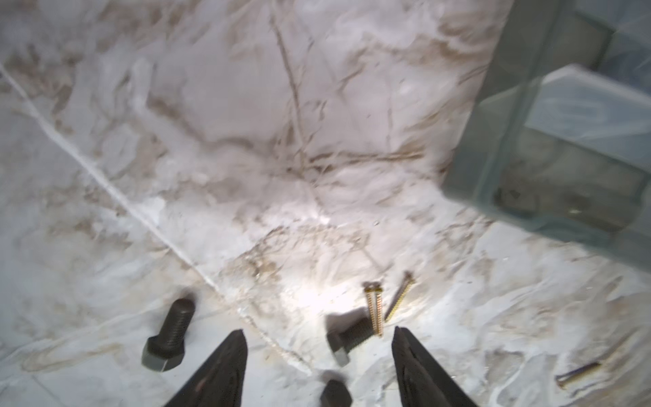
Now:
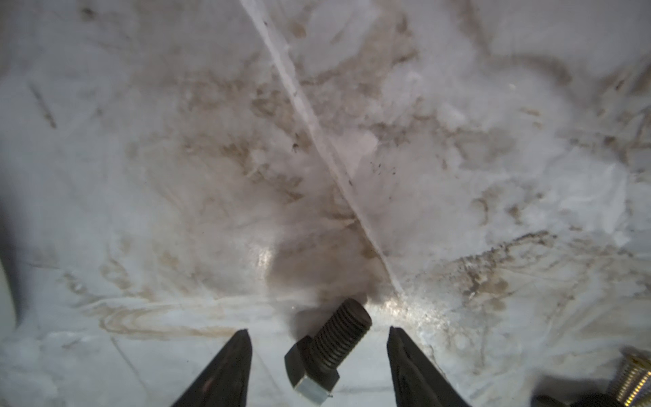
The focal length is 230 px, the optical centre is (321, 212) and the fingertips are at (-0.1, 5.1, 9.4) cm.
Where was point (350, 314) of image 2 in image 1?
[173, 308]
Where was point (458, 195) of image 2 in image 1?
[223, 218]
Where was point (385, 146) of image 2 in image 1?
[170, 202]
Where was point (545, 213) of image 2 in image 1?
[275, 216]
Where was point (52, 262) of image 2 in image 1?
out of view
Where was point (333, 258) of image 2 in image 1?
[164, 275]
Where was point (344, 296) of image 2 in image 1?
[179, 298]
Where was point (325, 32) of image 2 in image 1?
[114, 151]
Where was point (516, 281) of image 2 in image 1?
[279, 259]
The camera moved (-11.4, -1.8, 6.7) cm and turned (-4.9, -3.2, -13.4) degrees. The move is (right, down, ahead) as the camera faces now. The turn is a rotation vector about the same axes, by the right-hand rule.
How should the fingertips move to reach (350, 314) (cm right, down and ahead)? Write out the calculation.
Same point in image 1: (173, 308)
Lens distortion: small
Without the rotation = (173, 308) rotated by (4.9, 3.2, 13.4) degrees = (179, 250)
Shift in x = 179 − 350 = -171 px
Pixels from centre = 179 − 321 = -142 px
Depth = (focal length × move right − pixels from centre × move ahead) ÷ shift = (230 × (-11.4) − (-142) × 6.7) ÷ (-171) = (-2622 − (-951.4)) ÷ (-171) = -1670.6 ÷ (-171) = 9.8 cm
Right of the camera ≈ 1.3 cm
Down from the camera ≈ 4.0 cm
From the fingertips = (right, down, depth) − fingertips = (1.3, 4.0, 9.8) − (-0.1, 5.1, 9.4) = (1.4, -1.1, 0.4) cm
Would closing now pinch that exact spot? maybe
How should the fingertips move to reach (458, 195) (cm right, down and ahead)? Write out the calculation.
Same point in image 1: (223, 218)
Lens distortion: small
Without the rotation = (223, 218) rotated by (4.9, 3.2, 13.4) degrees = (241, 178)
Shift in x = 241 − 458 = -217 px
Pixels from centre = 241 − 321 = -80 px
Depth = (focal length × move right − pixels from centre × move ahead) ÷ shift = (230 × (-11.4) − (-80) × 6.7) ÷ (-217) = (-2622 − (-536)) ÷ (-217) = -2086 ÷ (-217) = 9.6 cm
Right of the camera = (x − centre x) × depth ÷ focal length = (458 − 321) × 9.6 ÷ 230 = 5.7 cm
Down from the camera = (y − centre y) × depth ÷ focal length = (195 − 212) × 9.6 ÷ 230 = -0.7 cm
From the fingertips = (right, down, depth) − fingertips = (5.7, -0.7, 9.6) − (-0.1, 5.1, 9.4) = (5.8, -5.8, 0.2) cm
Would closing now pinch that exact spot? no
